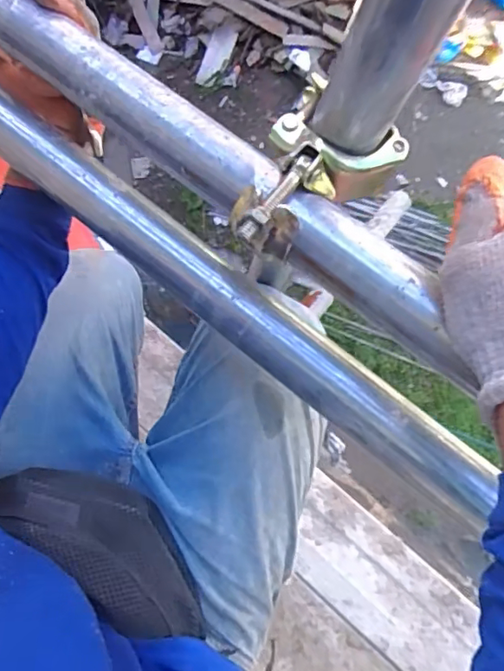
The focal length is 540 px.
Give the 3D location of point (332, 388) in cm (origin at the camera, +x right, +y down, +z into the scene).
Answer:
(5.5, 3.8, 38.6)

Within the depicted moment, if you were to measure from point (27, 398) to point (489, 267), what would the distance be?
44.4 centimetres

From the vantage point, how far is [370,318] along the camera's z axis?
35.7 centimetres

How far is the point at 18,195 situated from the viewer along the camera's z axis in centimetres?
45.8

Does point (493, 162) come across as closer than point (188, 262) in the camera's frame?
Yes

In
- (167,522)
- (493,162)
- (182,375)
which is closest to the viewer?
(493,162)

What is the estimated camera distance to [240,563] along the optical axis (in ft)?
1.581

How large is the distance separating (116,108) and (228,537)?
1.192 ft

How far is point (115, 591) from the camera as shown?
15.72 inches

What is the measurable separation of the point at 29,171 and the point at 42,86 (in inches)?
2.79

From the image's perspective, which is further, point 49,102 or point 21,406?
point 21,406

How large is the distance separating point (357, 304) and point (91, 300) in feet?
1.190

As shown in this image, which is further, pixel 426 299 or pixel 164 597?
pixel 164 597

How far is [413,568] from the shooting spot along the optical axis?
891 mm

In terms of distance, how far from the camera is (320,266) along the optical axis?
0.353 meters

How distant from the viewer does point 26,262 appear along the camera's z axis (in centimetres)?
44.7

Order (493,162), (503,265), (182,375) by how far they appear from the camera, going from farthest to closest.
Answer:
(182,375)
(493,162)
(503,265)

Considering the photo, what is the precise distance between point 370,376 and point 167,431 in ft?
0.747

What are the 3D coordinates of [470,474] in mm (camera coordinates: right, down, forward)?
(142, 92, 374)

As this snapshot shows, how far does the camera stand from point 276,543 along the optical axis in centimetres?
50.1

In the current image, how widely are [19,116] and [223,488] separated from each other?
361 mm

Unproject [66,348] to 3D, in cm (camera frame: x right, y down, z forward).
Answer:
(-20.5, 1.5, 57.6)

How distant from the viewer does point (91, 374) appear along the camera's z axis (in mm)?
575
